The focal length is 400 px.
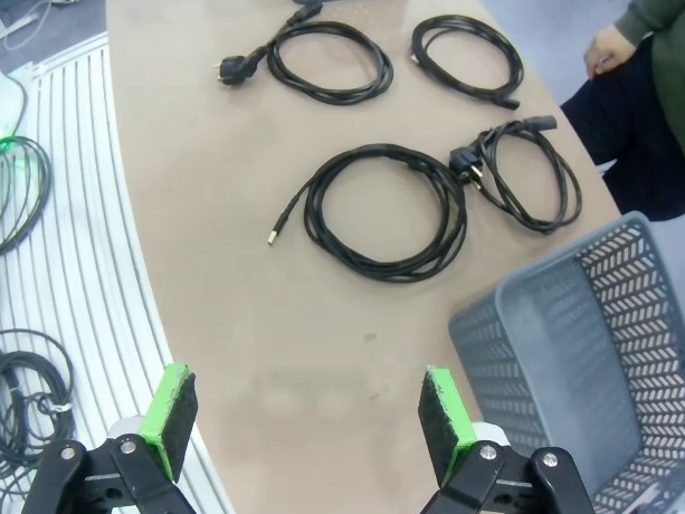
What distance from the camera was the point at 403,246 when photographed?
42.9 centimetres

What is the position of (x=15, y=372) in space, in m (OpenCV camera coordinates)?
(-0.493, 0.171, 0.451)

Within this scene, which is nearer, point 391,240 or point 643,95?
point 391,240

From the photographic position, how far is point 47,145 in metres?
0.573

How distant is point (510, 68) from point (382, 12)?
0.688 ft

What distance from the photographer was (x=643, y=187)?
0.695 metres

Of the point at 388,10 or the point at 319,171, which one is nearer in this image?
the point at 319,171

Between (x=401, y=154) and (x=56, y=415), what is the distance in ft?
1.868

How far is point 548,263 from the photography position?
324mm

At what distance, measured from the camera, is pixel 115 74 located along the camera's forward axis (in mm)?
456

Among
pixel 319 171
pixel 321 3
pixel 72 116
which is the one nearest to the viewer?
pixel 319 171

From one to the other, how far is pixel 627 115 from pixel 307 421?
2.615 ft

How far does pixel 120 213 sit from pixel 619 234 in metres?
0.666

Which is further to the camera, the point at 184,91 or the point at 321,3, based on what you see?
the point at 321,3

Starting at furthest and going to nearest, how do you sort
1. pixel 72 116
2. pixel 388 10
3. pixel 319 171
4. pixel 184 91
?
1. pixel 72 116
2. pixel 388 10
3. pixel 184 91
4. pixel 319 171

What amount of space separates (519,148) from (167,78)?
469 millimetres

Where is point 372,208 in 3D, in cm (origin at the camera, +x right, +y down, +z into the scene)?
(3.3, -5.3, 43.7)

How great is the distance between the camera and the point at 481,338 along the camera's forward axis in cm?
33.7

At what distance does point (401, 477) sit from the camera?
0.357 m

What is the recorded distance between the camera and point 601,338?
42.2 cm

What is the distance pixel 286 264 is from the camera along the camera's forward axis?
407 millimetres

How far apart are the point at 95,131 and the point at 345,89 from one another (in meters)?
0.450

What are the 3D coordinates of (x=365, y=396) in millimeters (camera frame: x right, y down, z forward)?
(23, 135, 378)
